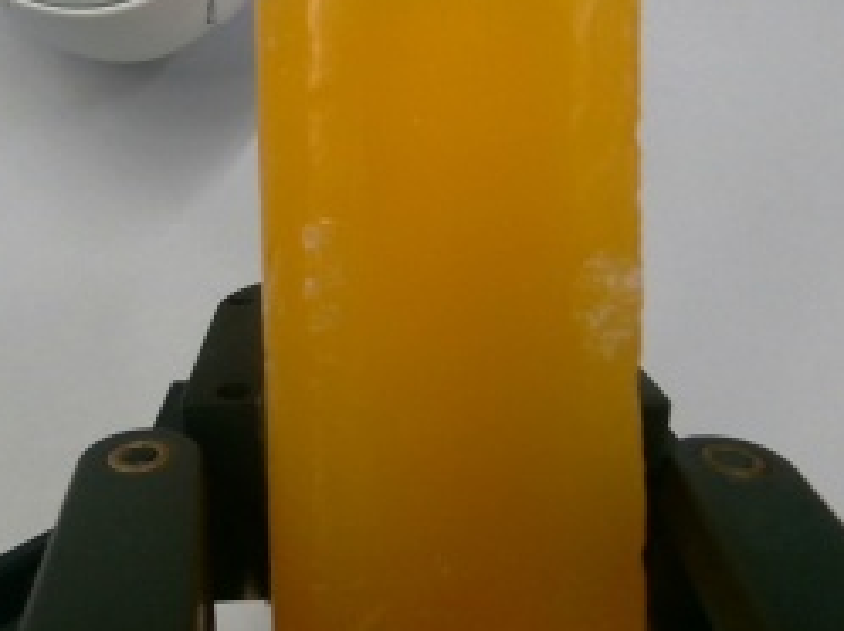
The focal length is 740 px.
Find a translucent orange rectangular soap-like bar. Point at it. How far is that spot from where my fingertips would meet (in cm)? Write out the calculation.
Where the fingertips would meet: at (411, 376), depth ≈ 11.2 cm
Translucent orange rectangular soap-like bar: at (452, 66), depth ≈ 6.9 cm
Forward = object depth − fingertip depth = 6.9 − 11.2 = -4.3 cm
Right of the fingertips ≈ 0.0 cm
Down from the fingertips ≈ -3.0 cm
Distance = √(forward² + right² + down²) = √((-4.3)² + 0.0² + (-3.0)²) = 5.2 cm
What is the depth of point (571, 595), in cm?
7.3
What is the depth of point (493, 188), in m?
0.070
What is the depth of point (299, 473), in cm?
7.3
